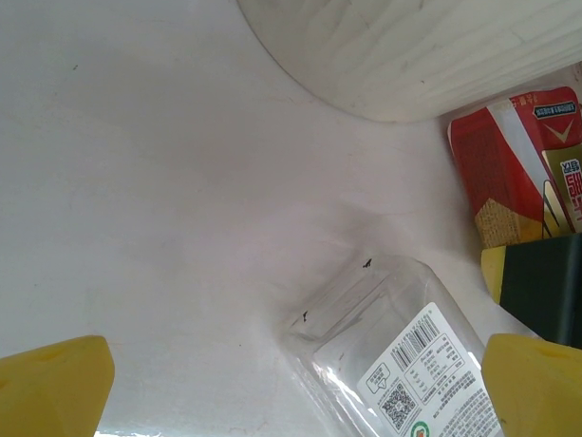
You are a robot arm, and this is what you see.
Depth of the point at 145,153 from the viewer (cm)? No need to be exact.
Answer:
Roughly 20 cm.
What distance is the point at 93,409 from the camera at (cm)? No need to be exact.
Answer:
Roughly 9 cm.
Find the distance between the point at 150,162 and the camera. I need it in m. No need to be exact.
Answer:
Roughly 0.20 m.
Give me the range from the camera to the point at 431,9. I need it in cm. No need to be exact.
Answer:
Roughly 14 cm.
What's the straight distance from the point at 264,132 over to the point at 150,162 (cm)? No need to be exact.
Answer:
Roughly 7 cm.
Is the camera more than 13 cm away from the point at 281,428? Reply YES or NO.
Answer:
YES.
